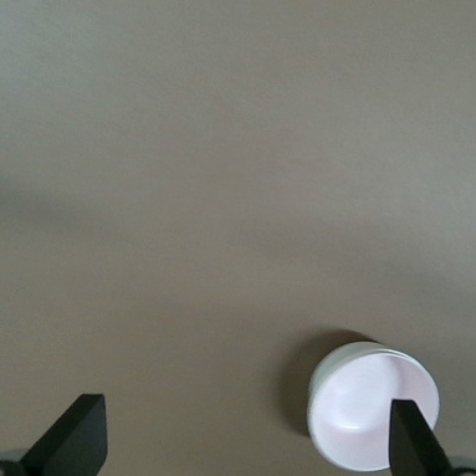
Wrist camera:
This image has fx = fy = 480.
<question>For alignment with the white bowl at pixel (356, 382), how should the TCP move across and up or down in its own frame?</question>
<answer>Right by 8.2 cm, down by 9.0 cm</answer>
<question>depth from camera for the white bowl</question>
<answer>Approximately 44.6 cm</answer>
